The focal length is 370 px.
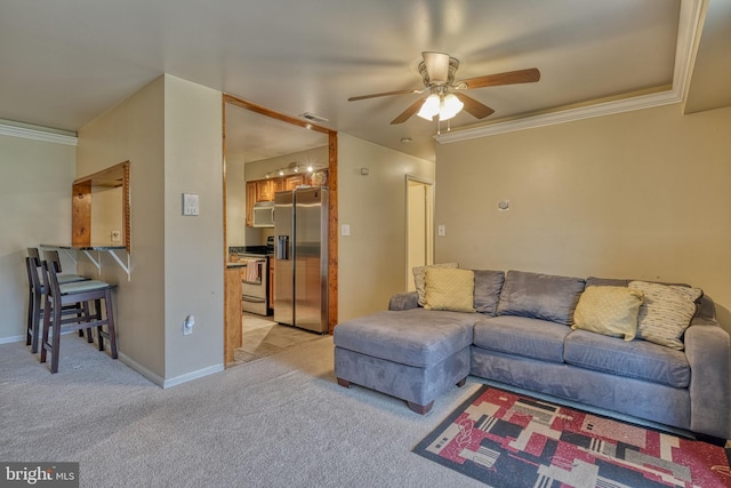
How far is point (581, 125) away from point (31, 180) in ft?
19.0

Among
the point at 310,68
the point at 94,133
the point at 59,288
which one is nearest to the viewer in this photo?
the point at 310,68

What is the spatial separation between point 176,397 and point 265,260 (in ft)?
9.08

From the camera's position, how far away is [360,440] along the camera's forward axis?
2092mm

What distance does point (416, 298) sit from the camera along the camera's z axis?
3510 mm

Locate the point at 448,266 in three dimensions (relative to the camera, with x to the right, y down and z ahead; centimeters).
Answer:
(85, 24, 377)

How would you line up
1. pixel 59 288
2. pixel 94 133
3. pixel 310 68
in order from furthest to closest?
pixel 94 133, pixel 59 288, pixel 310 68

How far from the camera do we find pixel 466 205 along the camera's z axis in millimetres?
4105

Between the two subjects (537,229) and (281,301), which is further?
(281,301)

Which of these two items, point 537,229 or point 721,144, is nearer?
point 721,144

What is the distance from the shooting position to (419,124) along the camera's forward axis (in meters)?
3.94

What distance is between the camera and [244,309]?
5531 mm

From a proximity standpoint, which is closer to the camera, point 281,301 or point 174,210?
point 174,210

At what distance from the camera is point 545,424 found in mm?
2273

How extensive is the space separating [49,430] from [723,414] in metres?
3.86

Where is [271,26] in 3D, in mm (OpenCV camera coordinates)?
(-548, -1261, 2125)

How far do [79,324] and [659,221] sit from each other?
5.20 m

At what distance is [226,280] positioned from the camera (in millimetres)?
3217

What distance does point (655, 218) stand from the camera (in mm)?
3047

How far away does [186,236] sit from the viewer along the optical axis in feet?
9.46

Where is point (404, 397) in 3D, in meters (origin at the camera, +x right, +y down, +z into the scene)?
(0.26, 1.02, 2.44)

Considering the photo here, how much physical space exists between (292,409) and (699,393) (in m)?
2.42

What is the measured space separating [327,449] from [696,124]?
3.63 meters
